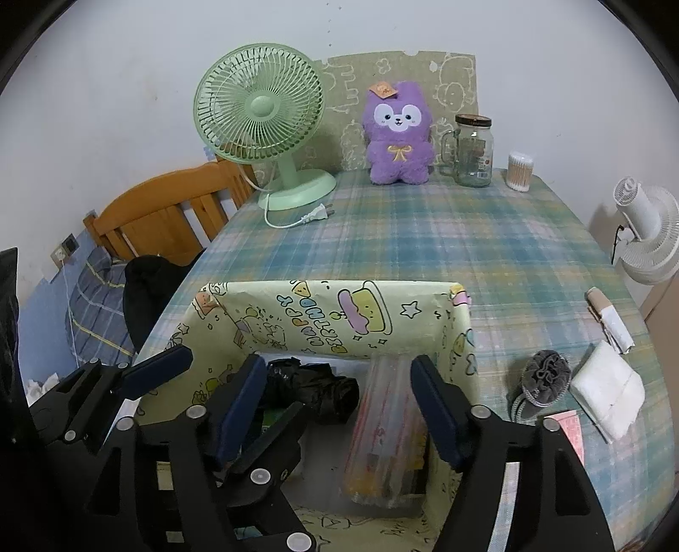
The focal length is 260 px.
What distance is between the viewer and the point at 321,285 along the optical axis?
0.167m

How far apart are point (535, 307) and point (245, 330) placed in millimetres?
300

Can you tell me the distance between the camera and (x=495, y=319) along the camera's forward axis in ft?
0.758

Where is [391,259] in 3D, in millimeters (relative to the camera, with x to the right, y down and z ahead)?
(68, -42, 323)

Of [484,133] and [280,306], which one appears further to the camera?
[484,133]

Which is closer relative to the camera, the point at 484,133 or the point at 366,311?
the point at 366,311

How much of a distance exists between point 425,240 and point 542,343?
0.671ft

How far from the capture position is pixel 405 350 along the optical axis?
18.7 cm

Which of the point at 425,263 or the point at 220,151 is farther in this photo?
the point at 220,151

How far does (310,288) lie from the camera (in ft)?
0.555

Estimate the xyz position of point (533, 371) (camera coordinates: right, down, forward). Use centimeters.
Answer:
(13.9, 5.6, 14.1)

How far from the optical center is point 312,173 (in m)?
0.541

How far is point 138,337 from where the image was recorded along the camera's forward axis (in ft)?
1.979

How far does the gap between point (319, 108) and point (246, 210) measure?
26.5cm

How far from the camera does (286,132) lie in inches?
14.03

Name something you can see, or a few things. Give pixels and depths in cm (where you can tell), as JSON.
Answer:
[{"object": "white folded cloth", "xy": [607, 395]}, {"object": "purple plush toy", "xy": [397, 136], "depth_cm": 41.0}, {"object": "yellow cartoon-print box", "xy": [323, 314], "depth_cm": 18.1}, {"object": "glass jar", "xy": [473, 151]}, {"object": "pink slip", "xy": [569, 429]}, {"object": "grey drawstring pouch", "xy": [545, 376], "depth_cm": 13.1}]

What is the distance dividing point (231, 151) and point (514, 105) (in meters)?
0.592

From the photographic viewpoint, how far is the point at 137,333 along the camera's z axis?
0.605 metres
